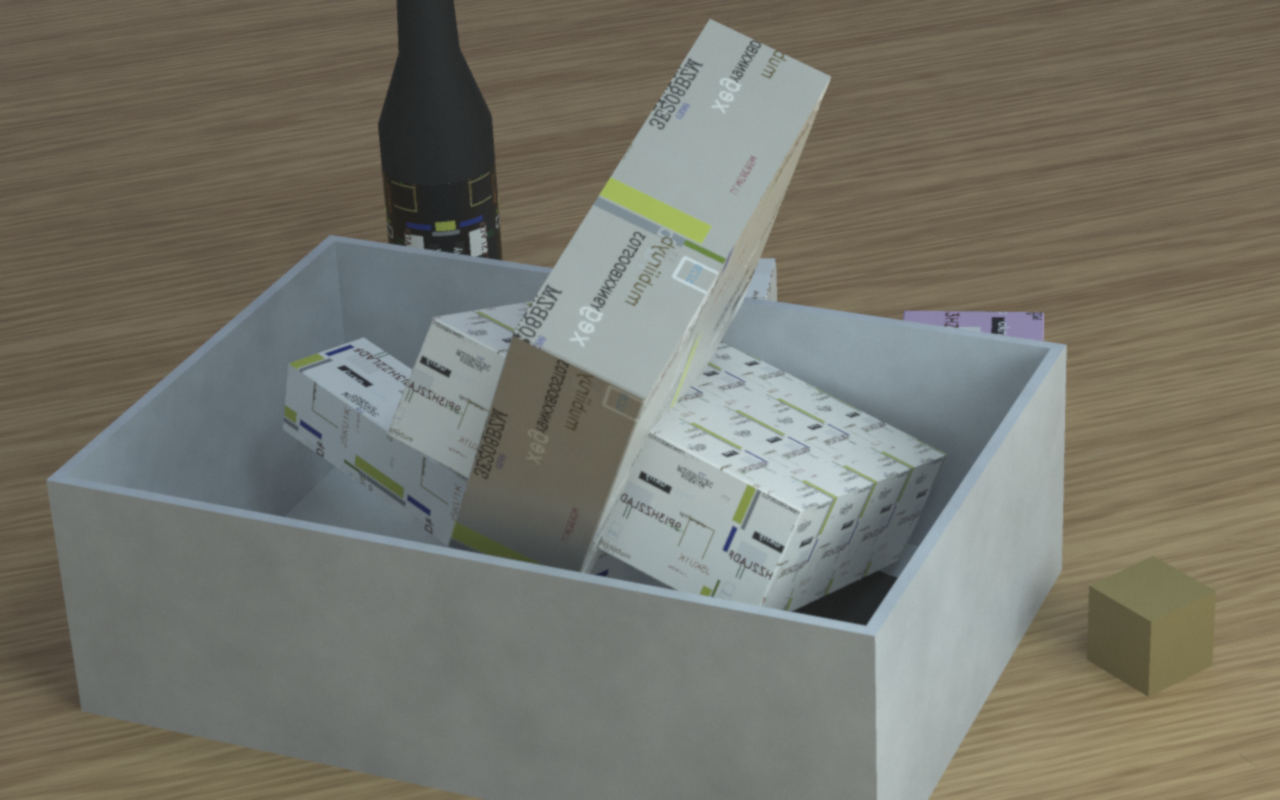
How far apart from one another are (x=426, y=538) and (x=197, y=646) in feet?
0.622

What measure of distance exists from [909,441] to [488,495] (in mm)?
254

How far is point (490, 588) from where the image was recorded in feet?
4.257

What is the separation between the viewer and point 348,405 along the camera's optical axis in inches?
56.41

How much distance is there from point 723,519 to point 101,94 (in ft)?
2.957

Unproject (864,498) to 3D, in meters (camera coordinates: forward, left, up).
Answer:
(1.366, -0.097, -0.043)

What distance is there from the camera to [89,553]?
54.32 inches

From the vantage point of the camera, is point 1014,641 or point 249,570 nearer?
point 249,570

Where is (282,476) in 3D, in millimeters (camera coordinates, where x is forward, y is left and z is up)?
(1558, 176, -38)

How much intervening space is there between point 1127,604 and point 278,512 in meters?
0.429

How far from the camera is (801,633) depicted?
1244mm

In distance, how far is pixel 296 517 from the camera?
1566 mm

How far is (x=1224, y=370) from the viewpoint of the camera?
1.664 metres

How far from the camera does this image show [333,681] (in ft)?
4.450

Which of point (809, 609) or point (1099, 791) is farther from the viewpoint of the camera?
point (809, 609)

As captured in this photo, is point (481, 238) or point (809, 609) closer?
point (809, 609)

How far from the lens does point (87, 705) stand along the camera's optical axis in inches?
56.04
